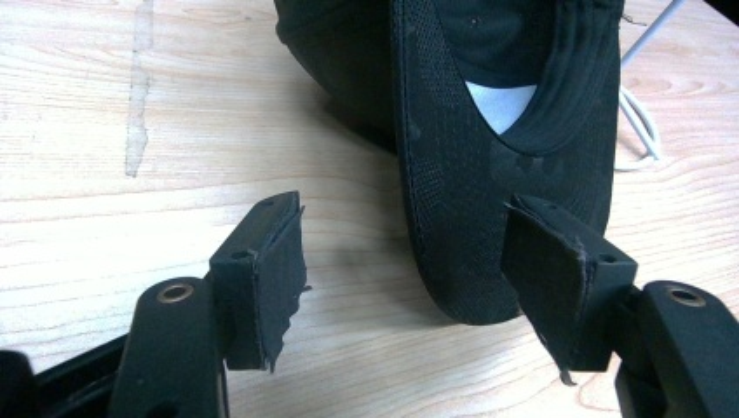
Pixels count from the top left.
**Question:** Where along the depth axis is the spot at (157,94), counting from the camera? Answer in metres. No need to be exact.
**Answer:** 0.20 metres

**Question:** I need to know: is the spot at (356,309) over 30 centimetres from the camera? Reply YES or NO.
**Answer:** NO

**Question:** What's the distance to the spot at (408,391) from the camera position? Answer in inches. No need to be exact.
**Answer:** 6 inches

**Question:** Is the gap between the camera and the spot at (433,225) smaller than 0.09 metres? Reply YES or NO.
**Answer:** NO

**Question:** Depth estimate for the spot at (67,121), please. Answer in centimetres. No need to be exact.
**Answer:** 18 centimetres

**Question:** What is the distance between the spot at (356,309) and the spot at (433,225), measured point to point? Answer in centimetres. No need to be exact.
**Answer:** 6 centimetres

